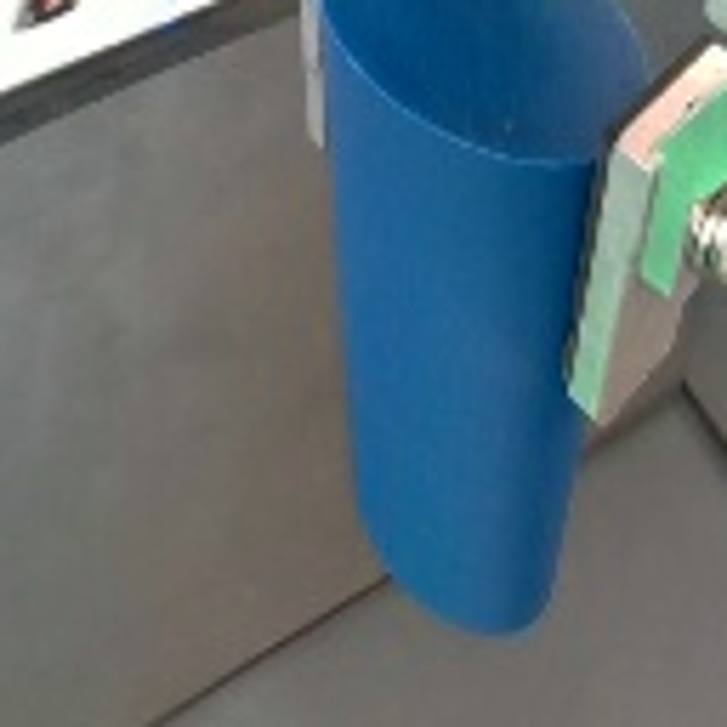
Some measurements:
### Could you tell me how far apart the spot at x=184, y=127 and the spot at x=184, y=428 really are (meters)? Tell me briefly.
They're about 0.102 m apart.

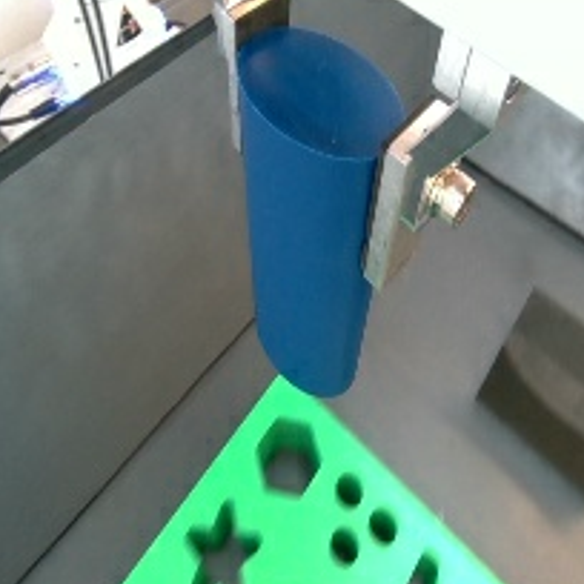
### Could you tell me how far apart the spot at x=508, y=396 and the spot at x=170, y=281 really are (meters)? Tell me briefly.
They're about 0.325 m apart.

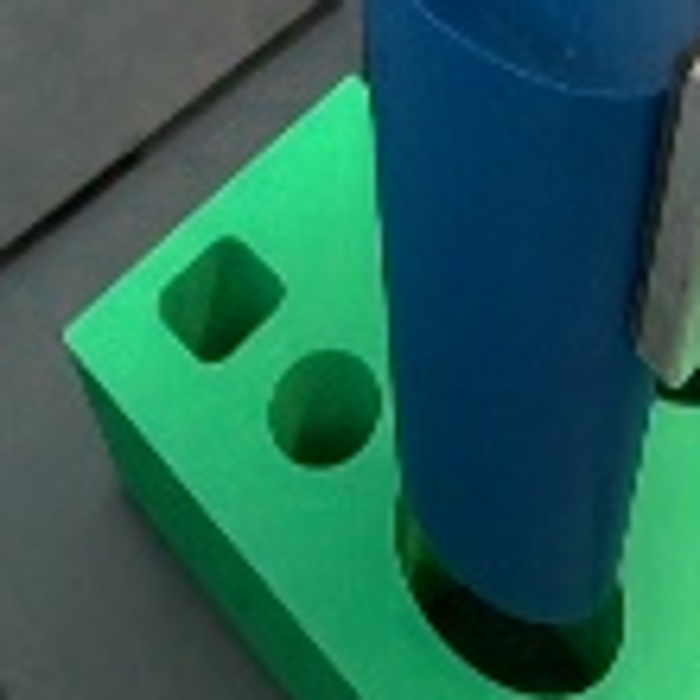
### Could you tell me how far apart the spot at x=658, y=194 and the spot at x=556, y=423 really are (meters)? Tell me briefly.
They're about 0.038 m apart.

